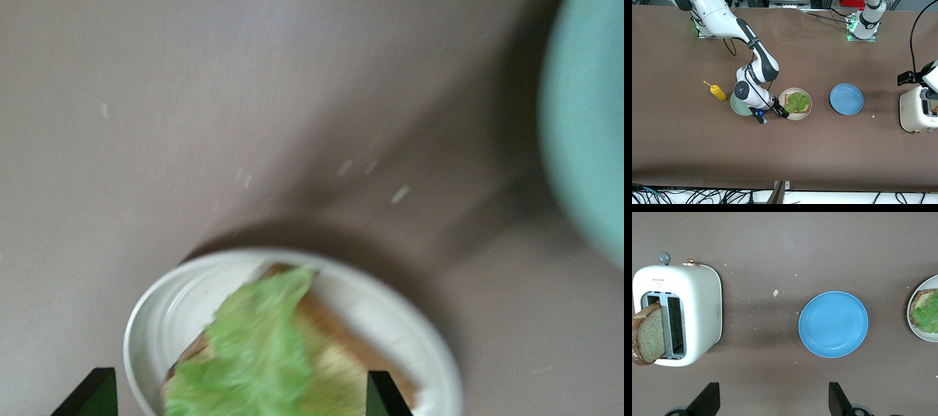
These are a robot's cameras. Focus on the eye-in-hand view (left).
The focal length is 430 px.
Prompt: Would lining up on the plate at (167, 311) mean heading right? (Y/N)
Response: N

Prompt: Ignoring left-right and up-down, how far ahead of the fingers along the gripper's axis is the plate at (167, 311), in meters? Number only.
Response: 0.101

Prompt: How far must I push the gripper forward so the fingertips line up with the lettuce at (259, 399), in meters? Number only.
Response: 0.080

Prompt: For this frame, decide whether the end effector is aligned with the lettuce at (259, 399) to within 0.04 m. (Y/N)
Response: N

